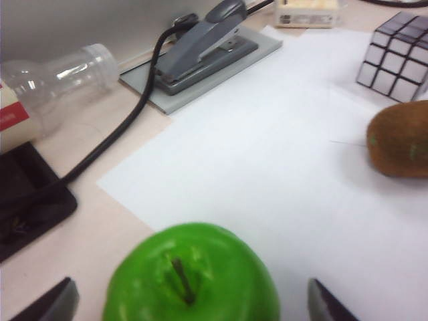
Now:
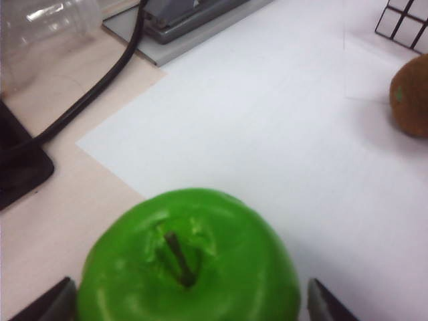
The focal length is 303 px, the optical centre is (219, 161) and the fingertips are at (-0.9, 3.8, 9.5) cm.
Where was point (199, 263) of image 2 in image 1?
[198, 284]
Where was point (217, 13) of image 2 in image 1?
[218, 67]
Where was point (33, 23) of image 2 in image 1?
[62, 80]
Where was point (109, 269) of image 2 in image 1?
[128, 287]
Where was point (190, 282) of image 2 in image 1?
[191, 299]
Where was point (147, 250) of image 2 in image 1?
[158, 273]
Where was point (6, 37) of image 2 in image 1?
[39, 93]
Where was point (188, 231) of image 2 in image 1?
[189, 257]
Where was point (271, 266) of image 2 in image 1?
[255, 286]
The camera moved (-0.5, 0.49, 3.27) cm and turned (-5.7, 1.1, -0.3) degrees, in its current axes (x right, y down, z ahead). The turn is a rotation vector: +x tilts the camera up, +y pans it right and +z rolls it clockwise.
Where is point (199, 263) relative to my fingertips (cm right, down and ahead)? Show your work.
Same point in image 1: (198, 284)
Lens distortion: small, but the point shifts too little to triangulate reliably
Depth ~ 10.0 cm
Right of the camera = (x - centre x) * depth / focal length = (199 - 219) * 10.0 / 303 = -0.7 cm
Down from the camera = (y - centre y) * depth / focal length = (263 - 161) * 10.0 / 303 = 3.4 cm
Offset = (right, down, depth) - fingertips = (-0.7, 3.4, 10.0) - (-0.9, 3.8, 9.5) = (0.2, -0.4, 0.5) cm
Would closing now pinch that exact spot? maybe
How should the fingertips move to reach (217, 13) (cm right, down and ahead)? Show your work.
Same point in image 1: (218, 67)
Lens distortion: small, but the point shifts too little to triangulate reliably
Depth ~ 29.3 cm
Right of the camera = (x - centre x) * depth / focal length = (217 - 219) * 29.3 / 303 = -0.2 cm
Down from the camera = (y - centre y) * depth / focal length = (13 - 161) * 29.3 / 303 = -14.3 cm
Offset = (right, down, depth) - fingertips = (-0.2, -14.3, 29.3) - (-0.9, 3.8, 9.5) = (0.7, -18.1, 19.8) cm
Would closing now pinch that exact spot? no
